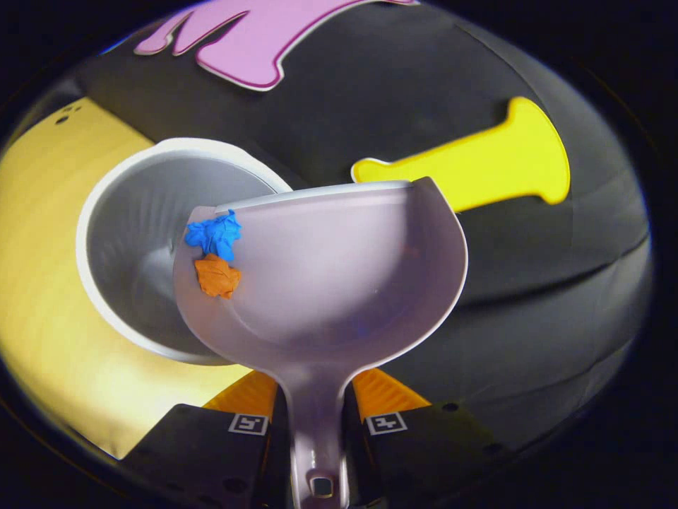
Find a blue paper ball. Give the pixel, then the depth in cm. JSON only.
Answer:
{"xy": [214, 236], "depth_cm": 16.4}

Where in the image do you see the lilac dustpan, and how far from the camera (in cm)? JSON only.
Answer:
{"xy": [348, 283], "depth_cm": 16.5}

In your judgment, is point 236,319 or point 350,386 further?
point 236,319

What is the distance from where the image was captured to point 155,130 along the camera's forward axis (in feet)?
0.879

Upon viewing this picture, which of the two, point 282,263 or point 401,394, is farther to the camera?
point 282,263

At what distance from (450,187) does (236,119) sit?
0.333m

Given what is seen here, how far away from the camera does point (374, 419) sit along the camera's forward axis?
0.066 metres

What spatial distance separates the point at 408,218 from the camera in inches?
6.91

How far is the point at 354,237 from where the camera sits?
0.573 feet

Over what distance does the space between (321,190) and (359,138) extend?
0.465 feet

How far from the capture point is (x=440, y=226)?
0.522 feet

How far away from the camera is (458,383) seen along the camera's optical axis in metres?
0.471

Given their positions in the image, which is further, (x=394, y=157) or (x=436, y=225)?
(x=394, y=157)

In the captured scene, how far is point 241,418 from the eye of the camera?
6.0 cm

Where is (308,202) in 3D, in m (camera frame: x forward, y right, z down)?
(0.178, -0.024, -0.048)

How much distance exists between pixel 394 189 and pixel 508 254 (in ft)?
1.076

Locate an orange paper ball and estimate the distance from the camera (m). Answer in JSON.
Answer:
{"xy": [217, 275], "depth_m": 0.151}

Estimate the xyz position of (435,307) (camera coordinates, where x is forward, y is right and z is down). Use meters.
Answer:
(0.131, 0.062, 0.038)

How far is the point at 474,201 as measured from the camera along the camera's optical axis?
286 millimetres

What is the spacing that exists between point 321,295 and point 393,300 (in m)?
0.053
